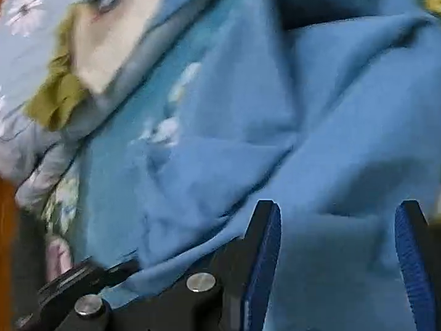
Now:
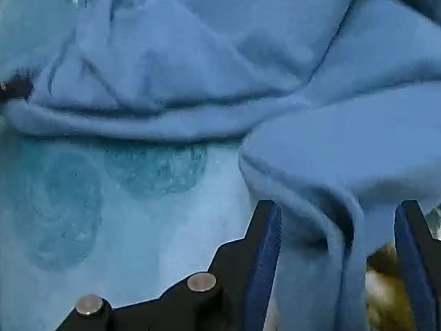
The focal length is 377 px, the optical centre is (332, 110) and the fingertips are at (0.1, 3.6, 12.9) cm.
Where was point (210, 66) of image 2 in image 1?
[236, 165]
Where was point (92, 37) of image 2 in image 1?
[152, 201]
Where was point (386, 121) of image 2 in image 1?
[357, 120]
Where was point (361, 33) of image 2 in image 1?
[313, 67]
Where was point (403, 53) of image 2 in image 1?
[341, 60]
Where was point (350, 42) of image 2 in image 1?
[311, 79]
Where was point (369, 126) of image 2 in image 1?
[348, 132]
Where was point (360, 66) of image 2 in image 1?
[322, 92]
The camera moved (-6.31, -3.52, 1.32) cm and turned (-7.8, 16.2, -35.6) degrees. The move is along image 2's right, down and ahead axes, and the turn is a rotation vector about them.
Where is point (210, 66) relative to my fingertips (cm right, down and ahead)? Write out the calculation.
In image 1: (236, 165)
Lens distortion: small
With the camera's turn undone = (236, 165) rotated by (7.8, -16.2, 35.6) degrees = (117, 10)
Disparity in x = 117 - 210 = -93 px
Pixels from centre = 117 - 332 = -215 px
Depth = (focal length * move right - pixels from centre * move ahead) / disparity = (377 * (-6.31) - (-215) * 1.32) / (-93) = (-2378.87 - (-283.8)) / (-93) = -2095.07 / (-93) = 22.5 cm
Right of the camera: about -7.6 cm
Down from the camera: about -2.7 cm
From the fingertips = (right, down, depth) - fingertips = (-7.6, -2.7, 22.5) - (0.1, 3.6, 12.9) = (-7.7, -6.3, 9.6) cm
Between the fingers? no
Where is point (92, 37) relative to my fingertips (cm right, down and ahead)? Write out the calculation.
In image 1: (152, 201)
Lens distortion: too large to triangulate
Depth by eye: about 23.1 cm
Right of the camera: about -17.6 cm
Down from the camera: about -5.4 cm
From the fingertips = (right, down, depth) - fingertips = (-17.6, -5.4, 23.1) - (0.1, 3.6, 12.9) = (-17.7, -9.0, 10.2) cm
Between the fingers? no
